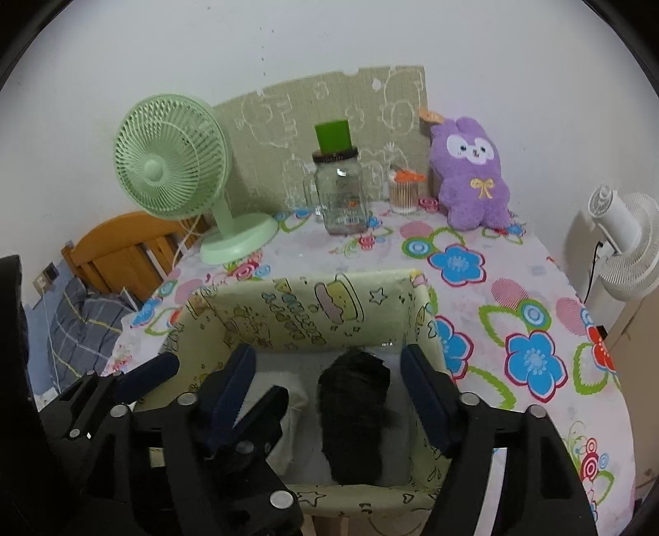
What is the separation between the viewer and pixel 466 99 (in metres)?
0.343

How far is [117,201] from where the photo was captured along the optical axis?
56.1 centimetres

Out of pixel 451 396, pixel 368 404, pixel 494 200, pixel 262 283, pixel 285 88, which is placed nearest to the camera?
pixel 451 396

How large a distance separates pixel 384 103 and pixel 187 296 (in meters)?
0.502

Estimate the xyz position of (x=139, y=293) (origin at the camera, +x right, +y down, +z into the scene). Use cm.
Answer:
(-73.9, 4.3, 79.6)

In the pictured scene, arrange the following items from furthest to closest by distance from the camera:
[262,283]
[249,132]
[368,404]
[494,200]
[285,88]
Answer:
1. [249,132]
2. [285,88]
3. [494,200]
4. [262,283]
5. [368,404]

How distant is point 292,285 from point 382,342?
9.6cm

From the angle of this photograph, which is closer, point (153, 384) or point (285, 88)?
point (153, 384)

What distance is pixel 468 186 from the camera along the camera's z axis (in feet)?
1.118

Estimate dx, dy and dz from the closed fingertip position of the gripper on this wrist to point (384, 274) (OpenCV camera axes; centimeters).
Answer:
(4.0, -4.3, 5.3)

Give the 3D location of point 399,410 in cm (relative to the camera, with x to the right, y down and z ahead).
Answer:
(5.9, 10.4, 18.4)

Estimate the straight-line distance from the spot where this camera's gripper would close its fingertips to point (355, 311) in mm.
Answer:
74

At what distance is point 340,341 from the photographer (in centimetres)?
22.1

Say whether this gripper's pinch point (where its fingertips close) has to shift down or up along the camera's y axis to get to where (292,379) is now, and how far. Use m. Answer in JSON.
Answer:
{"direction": "down", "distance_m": 0.044}

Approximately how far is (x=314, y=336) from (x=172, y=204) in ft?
0.996

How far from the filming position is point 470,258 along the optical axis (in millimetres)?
319

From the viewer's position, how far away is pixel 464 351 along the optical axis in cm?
21.8

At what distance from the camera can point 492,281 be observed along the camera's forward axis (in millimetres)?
277

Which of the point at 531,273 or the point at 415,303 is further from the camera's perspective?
the point at 531,273

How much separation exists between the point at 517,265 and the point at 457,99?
1.104ft

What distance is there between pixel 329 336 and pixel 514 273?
266 millimetres

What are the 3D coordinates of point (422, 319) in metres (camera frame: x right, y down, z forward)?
(0.059, 0.023, 0.148)

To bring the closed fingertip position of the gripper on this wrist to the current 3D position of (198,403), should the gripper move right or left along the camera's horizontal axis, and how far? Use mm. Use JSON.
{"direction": "left", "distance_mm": 43}

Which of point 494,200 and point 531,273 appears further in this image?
point 494,200

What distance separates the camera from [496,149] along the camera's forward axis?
1.111 ft

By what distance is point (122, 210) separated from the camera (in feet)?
1.910

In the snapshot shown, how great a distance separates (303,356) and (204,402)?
0.171 meters
